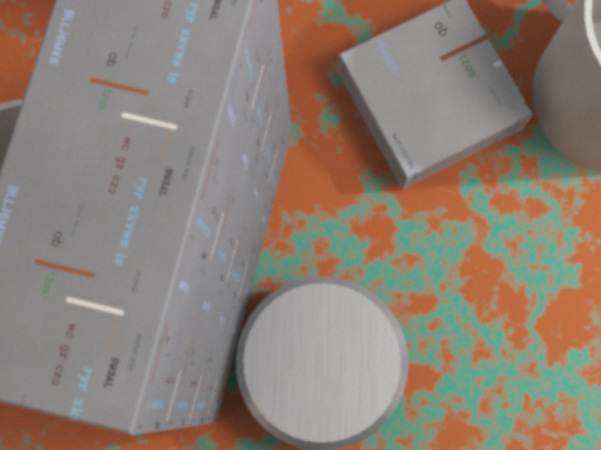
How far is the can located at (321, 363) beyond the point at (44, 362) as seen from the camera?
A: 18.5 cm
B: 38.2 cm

A

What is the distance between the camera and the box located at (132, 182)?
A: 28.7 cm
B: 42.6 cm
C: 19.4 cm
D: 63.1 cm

A

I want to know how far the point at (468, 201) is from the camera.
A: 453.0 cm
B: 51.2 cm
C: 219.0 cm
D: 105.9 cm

B

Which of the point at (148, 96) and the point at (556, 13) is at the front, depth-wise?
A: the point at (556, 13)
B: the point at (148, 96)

B

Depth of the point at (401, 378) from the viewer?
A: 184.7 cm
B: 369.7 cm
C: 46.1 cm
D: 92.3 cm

C

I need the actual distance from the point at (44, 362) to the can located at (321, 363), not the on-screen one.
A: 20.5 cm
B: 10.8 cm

A

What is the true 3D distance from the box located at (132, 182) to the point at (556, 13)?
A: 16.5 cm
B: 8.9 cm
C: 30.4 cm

C

